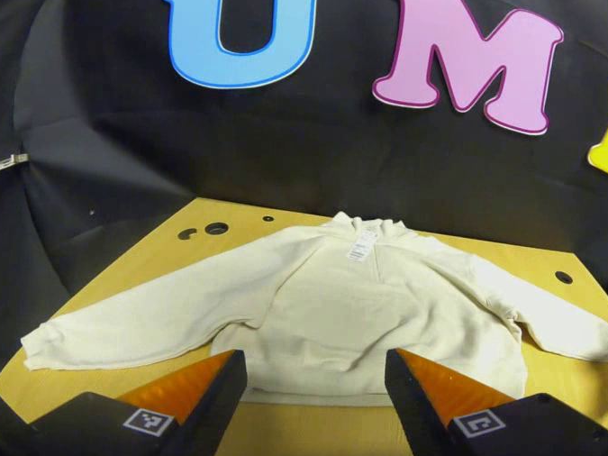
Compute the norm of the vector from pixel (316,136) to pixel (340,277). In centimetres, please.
31cm
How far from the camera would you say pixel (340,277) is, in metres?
0.51m
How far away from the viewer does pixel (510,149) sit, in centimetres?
43cm
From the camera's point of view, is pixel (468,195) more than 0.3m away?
yes
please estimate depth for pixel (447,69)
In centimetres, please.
37cm
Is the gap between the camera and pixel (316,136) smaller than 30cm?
no
